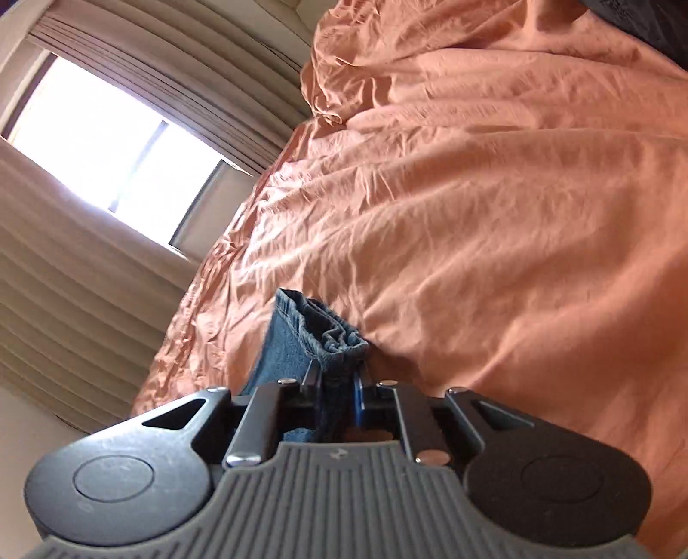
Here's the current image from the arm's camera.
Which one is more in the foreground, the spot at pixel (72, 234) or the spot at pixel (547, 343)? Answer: the spot at pixel (547, 343)
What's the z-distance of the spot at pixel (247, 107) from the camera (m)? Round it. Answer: 1.4 m
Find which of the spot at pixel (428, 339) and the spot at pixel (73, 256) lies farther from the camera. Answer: the spot at pixel (73, 256)
